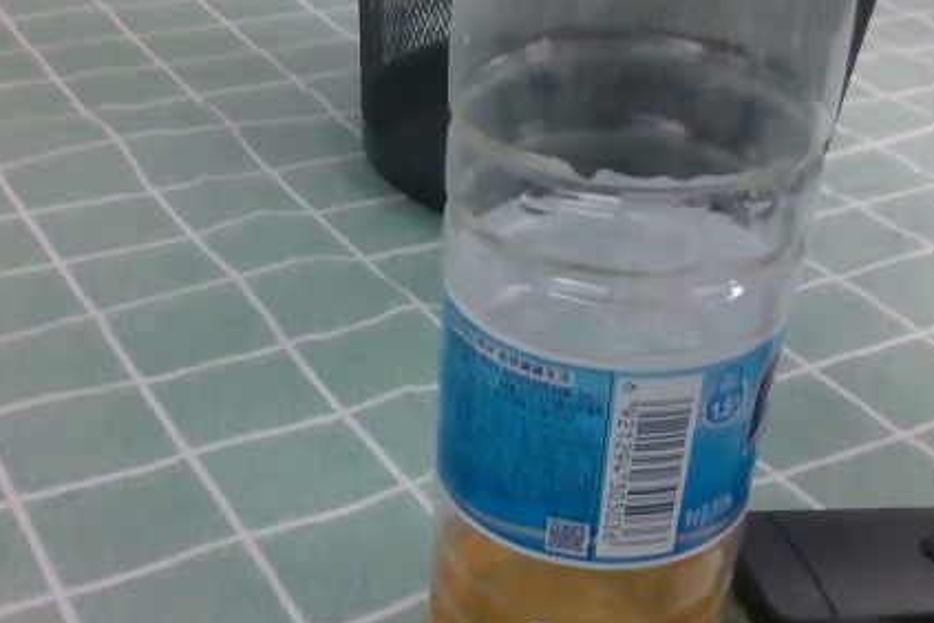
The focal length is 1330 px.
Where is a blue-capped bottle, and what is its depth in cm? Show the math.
Location: (619, 332)
Endpoints: (444, 318), (782, 331)
Size in pixels = sqrt((782 - 444)**2 + (331 - 318)**2) = 338 px
Actual size ~ 5.8 cm
Depth = focal length * actual size / size in pixels = 1330 * 5.8 / 338 = 22.8 cm
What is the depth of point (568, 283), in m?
0.215
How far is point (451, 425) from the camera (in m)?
0.247
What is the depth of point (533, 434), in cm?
23.1
